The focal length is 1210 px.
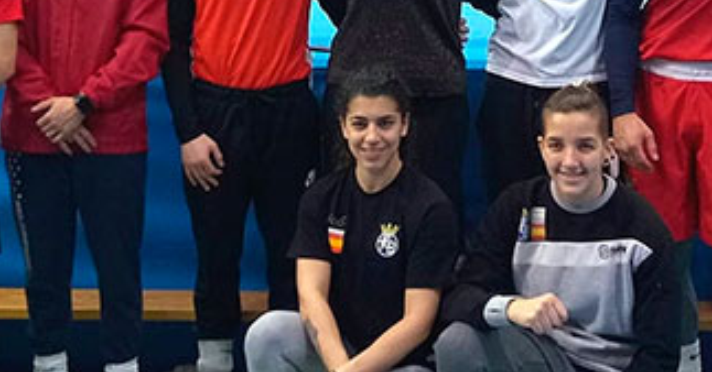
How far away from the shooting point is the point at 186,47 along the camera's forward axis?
2.67 m

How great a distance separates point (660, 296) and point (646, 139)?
0.38 meters

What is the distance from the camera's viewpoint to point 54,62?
2.67 m

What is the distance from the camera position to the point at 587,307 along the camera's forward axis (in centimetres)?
231

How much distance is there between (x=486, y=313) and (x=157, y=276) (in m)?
1.21

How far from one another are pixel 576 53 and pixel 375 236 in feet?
1.94

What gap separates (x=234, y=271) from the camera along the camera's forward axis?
9.05 feet

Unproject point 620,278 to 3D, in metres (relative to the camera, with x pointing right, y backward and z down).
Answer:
(0.50, -2.28, 0.17)

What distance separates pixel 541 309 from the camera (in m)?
2.17

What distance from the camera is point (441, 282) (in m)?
2.35

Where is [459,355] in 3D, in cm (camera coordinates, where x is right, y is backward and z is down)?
(19, -223, 31)

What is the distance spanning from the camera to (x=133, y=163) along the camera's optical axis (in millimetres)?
2683

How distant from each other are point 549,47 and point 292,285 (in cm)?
79

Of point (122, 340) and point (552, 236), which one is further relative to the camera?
point (122, 340)

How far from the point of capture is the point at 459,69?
2537 millimetres

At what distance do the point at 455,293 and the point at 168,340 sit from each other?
1.09 meters

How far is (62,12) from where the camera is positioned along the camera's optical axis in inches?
104

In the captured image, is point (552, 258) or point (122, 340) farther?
point (122, 340)

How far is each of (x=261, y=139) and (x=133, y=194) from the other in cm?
31

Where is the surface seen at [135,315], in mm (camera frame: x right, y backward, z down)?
(-489, -2741, 289)
